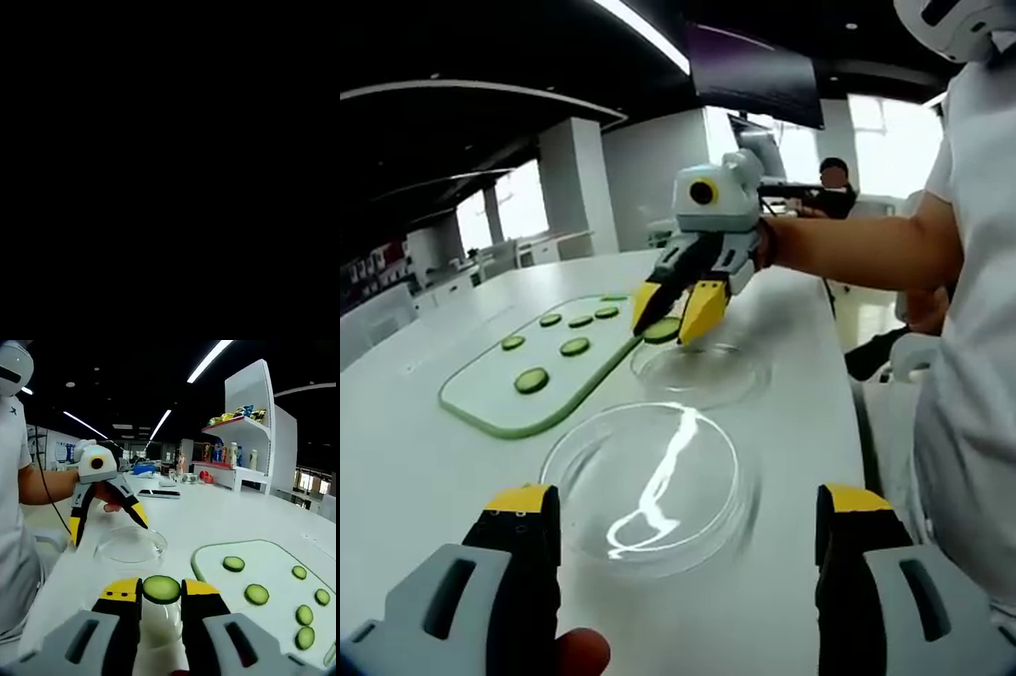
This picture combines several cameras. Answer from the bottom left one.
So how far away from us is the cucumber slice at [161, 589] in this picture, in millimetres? 103 mm
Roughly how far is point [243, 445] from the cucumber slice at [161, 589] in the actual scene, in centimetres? 135.6 cm
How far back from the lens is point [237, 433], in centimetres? 107.2 cm
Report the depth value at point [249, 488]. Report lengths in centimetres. 119.9 cm
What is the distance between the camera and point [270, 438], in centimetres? 83.5 cm
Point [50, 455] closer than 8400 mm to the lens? Yes
